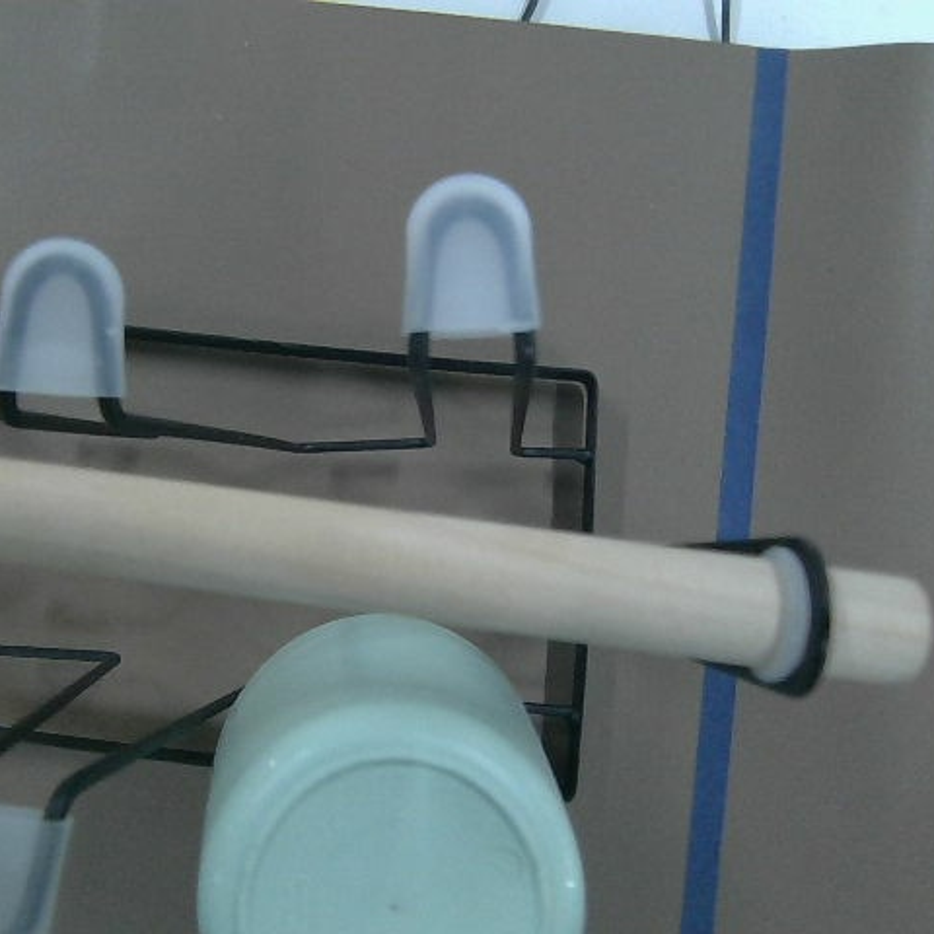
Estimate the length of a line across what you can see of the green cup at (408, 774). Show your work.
True size ≈ 5.5 cm
Endpoints: (213, 774), (551, 774)
Apparent size = 551 - 213 = 338 px
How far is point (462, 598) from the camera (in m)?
0.114
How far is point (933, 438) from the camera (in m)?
0.287
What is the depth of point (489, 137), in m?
0.304
